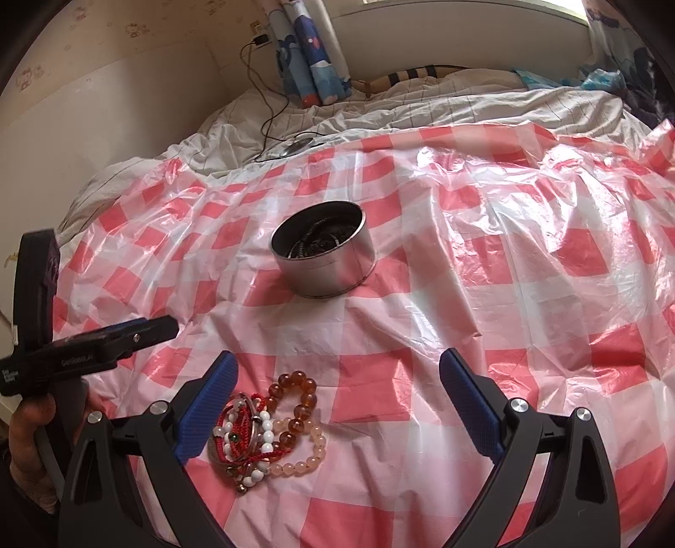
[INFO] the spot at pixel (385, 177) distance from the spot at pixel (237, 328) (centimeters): 28.1
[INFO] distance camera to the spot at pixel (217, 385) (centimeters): 9.1
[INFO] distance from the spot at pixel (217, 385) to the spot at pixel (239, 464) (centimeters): 9.7
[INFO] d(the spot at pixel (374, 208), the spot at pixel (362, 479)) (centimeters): 29.1
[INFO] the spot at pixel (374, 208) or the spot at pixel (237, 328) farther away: spot at pixel (374, 208)
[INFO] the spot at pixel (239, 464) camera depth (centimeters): 13.6
